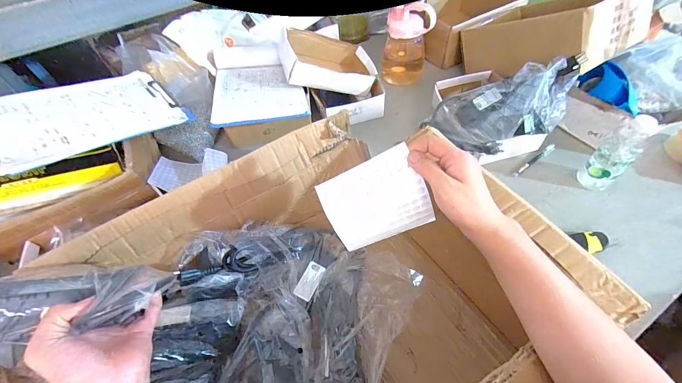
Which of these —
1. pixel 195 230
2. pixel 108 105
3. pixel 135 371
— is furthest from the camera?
pixel 108 105

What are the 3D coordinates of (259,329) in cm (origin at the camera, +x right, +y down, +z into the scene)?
(-11.8, 20.1, 45.1)

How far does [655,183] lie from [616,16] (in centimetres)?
35.3

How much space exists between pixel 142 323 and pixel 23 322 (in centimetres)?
10.1

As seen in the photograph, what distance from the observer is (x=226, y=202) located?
523 mm

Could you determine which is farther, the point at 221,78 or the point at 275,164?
the point at 221,78

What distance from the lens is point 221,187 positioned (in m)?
0.507

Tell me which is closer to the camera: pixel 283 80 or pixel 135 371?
pixel 135 371

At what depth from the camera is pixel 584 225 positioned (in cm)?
59.7

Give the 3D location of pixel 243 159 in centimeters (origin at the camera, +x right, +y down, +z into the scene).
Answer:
(-16.1, -5.3, 51.5)

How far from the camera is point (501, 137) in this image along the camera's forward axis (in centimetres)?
62.3

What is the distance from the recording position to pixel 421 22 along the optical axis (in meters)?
0.799

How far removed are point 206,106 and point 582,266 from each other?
2.678 ft

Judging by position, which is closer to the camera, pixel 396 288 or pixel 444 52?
pixel 396 288

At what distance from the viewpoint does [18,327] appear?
0.303m

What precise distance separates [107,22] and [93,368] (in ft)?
2.433

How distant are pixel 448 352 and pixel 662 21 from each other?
1321 mm

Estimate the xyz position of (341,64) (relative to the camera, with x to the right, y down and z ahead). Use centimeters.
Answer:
(0.0, -37.2, 90.4)

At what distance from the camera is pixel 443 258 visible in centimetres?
56.6

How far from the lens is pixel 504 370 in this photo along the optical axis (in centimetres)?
31.1

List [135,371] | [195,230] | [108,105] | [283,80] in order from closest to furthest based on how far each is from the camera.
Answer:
[135,371]
[195,230]
[108,105]
[283,80]

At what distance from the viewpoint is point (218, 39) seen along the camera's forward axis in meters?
0.870

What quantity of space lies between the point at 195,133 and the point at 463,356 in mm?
732
